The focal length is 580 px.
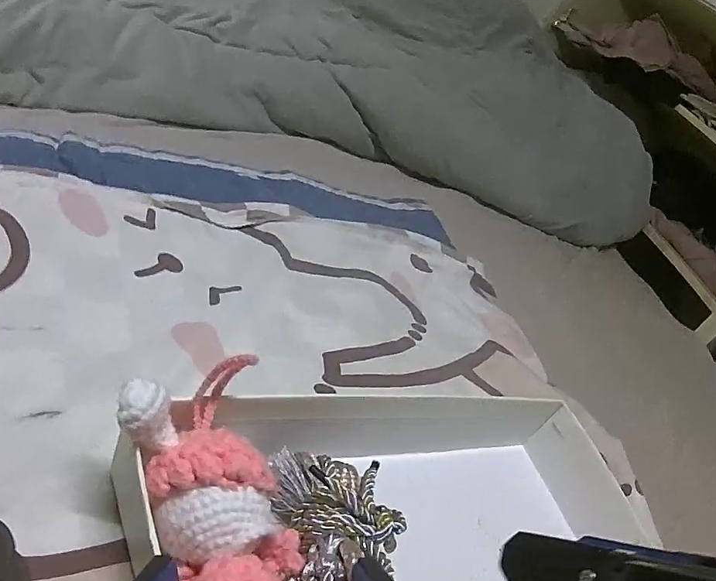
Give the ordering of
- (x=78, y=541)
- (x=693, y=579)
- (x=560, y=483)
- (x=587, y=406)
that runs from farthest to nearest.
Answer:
(x=587, y=406)
(x=560, y=483)
(x=78, y=541)
(x=693, y=579)

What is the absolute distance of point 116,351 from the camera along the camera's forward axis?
28.3 centimetres

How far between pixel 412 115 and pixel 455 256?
0.27m

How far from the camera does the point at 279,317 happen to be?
0.38m

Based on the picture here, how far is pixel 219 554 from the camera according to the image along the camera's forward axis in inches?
7.40

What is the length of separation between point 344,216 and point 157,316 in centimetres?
25.7

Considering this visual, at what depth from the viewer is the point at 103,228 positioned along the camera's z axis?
1.146 ft

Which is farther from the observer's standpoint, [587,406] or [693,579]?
[587,406]

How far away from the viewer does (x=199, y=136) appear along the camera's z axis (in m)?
0.56

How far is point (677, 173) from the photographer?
1241mm

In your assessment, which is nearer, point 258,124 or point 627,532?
point 627,532

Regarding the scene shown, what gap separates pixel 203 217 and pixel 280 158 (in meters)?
0.21

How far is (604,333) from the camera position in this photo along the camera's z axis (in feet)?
2.46

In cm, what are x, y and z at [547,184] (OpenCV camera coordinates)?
(31.5, -18.7, 92.1)

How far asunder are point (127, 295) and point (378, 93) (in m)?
0.49

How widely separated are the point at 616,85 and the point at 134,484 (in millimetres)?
1335

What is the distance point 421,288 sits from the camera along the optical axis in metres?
0.50

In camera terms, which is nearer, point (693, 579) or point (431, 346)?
point (693, 579)

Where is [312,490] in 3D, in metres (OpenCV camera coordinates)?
(-0.019, 0.085, 0.236)

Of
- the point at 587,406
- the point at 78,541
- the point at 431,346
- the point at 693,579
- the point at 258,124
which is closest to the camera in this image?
the point at 693,579

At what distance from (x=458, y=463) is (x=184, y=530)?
8.46 inches

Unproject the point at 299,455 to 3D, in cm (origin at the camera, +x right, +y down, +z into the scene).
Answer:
(-2.7, 7.7, 26.1)

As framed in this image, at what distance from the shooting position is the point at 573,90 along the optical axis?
1.07 m
